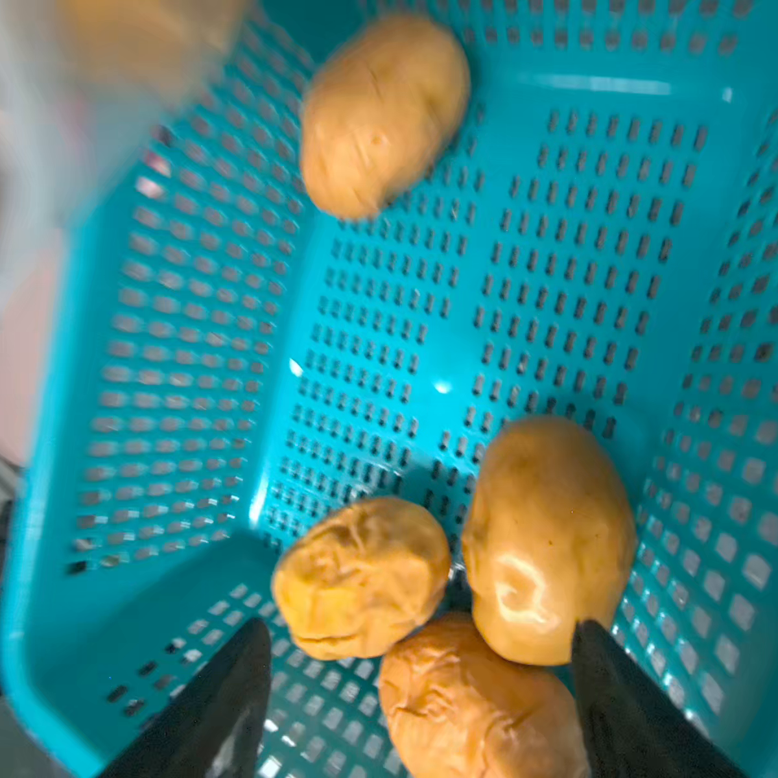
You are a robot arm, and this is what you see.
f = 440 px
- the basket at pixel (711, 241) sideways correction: right 11.5 cm
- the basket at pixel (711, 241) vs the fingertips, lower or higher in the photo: higher
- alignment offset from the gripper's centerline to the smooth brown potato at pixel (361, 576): left 2.8 cm / down 5.7 cm
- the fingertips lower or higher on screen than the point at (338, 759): higher
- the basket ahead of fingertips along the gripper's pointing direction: 12.4 cm
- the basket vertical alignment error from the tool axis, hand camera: up 5.9 cm
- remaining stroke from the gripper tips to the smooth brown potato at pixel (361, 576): 6.6 cm
